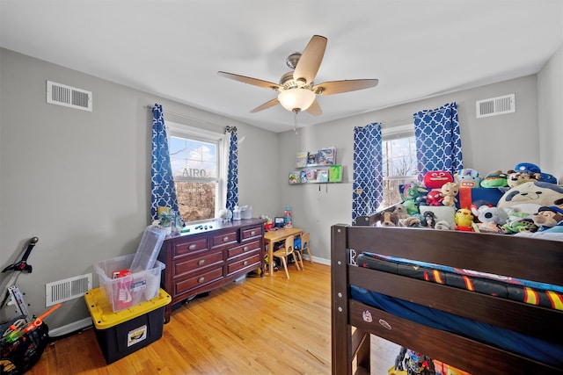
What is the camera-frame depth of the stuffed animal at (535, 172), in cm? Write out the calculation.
Edge pixels: (515, 165), (557, 182)
Actual span across the line of sight ≈ 33.7 cm
Span in pixels = √((557 − 515)² + (182 − 165)²) = 45 px
Focal length ≈ 200 px
Depth = focal length × actual span / span in pixels = 200 × 33.7 / 45 = 149.8 cm
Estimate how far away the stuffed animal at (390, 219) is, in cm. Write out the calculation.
Edge pixels: (381, 221), (399, 221)
Actual span across the line of sight ≈ 14.2 cm
Span in pixels = 399 − 381 = 18 px
Depth = focal length × actual span / span in pixels = 200 × 14.2 / 18 = 157.8 cm
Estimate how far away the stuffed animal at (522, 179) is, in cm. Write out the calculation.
Edge pixels: (507, 182), (537, 174)
Actual span across the line of sight ≈ 23.6 cm
Span in pixels = √((537 − 507)² + (182 − 174)²) = 31 px
Depth = focal length × actual span / span in pixels = 200 × 23.6 / 31 = 152.3 cm
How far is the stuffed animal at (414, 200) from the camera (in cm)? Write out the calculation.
Edge pixels: (413, 181), (413, 214)
Actual span across the line of sight ≈ 30.2 cm
Span in pixels = 214 − 181 = 33 px
Depth = focal length × actual span / span in pixels = 200 × 30.2 / 33 = 183.0 cm
